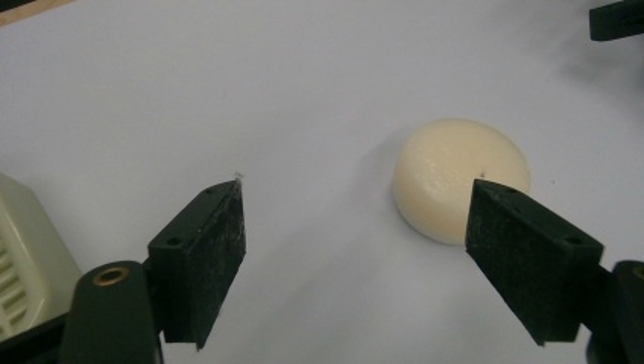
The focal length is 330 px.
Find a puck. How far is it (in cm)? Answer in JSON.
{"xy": [457, 173], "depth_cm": 15.8}
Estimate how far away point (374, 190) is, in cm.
19.4
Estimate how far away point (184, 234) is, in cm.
7.0
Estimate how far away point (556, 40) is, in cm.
27.6
